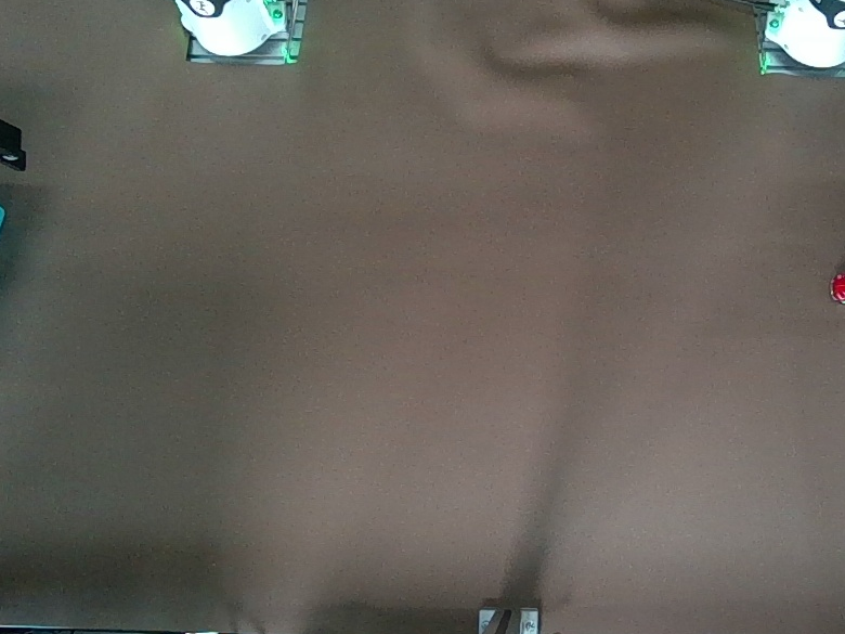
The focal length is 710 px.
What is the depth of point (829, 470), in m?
1.025
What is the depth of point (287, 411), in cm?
105.5
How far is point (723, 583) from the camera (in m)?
0.977
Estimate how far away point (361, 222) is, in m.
1.154
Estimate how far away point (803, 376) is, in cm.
107.1
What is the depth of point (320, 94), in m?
1.230
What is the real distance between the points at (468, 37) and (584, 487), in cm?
79.3
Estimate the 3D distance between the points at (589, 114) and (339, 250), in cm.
48.1
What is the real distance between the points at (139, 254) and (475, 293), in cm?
54.5
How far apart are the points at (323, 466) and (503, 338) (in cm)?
32.5
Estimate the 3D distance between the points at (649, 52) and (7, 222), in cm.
111.5
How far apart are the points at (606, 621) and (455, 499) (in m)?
0.265
